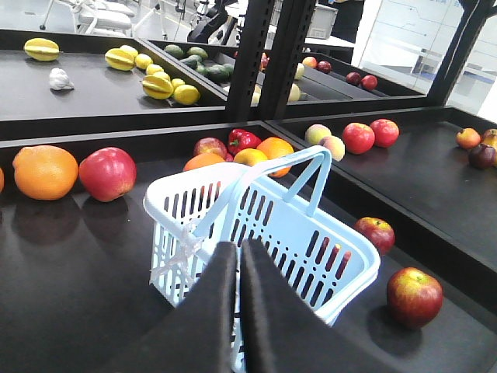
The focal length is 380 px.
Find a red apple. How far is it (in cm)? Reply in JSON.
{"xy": [107, 171], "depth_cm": 65.5}
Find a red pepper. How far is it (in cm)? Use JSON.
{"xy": [241, 139], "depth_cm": 94.2}
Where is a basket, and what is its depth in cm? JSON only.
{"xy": [228, 201], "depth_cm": 38.1}
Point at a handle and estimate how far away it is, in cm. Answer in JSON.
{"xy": [320, 155], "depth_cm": 47.6}
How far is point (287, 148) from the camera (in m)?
0.898
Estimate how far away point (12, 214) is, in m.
0.621
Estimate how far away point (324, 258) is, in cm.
52.5
